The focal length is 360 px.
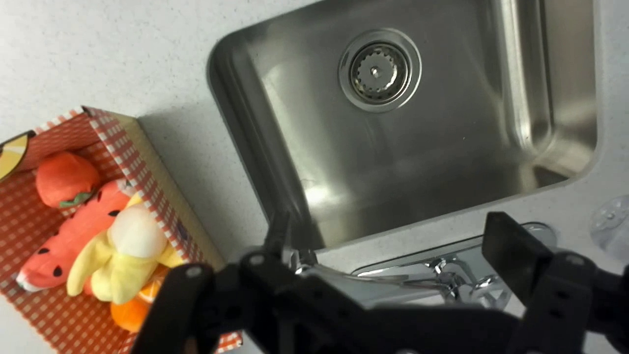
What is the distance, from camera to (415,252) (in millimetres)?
440

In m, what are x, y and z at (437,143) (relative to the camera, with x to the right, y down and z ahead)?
(0.185, -0.053, 0.548)

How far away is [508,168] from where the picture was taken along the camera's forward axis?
0.53 metres

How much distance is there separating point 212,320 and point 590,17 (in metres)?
0.44

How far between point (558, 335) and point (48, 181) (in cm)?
40.1

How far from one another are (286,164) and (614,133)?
1.302ft

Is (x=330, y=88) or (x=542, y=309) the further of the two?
(x=330, y=88)

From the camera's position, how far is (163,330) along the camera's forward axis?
85 mm

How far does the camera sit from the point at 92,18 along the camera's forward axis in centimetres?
34.1

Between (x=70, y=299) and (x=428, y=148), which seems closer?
(x=70, y=299)

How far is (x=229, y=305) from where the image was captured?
0.371 feet

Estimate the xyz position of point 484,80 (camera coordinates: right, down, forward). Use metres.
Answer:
(0.240, -0.138, 0.511)

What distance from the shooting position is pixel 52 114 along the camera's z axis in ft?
1.23

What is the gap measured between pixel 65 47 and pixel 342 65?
12.85 inches

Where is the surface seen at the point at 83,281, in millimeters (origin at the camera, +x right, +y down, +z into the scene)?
(-207, 92, 322)

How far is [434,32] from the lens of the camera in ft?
1.62

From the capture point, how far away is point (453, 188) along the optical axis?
526mm

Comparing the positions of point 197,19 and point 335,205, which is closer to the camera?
point 197,19

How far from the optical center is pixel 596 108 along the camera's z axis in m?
0.39

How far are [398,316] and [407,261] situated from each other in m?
0.36

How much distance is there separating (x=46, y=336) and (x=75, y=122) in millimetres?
223

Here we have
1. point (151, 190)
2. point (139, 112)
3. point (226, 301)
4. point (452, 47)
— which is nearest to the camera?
point (226, 301)

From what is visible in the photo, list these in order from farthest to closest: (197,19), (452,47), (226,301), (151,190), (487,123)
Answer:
(487,123)
(452,47)
(197,19)
(151,190)
(226,301)
